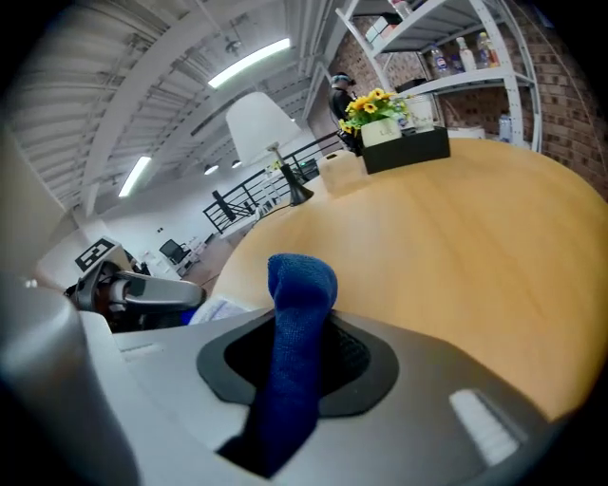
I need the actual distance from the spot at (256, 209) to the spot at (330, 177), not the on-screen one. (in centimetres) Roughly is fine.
Roughly 243cm
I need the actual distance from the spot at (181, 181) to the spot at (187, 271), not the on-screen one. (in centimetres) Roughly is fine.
Roughly 278cm
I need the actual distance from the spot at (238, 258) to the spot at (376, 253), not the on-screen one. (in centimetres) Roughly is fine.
Roughly 33cm
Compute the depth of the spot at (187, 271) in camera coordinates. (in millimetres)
Roughly 3050mm
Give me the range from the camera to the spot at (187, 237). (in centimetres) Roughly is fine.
Roughly 346cm
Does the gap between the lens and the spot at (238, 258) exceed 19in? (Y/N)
N
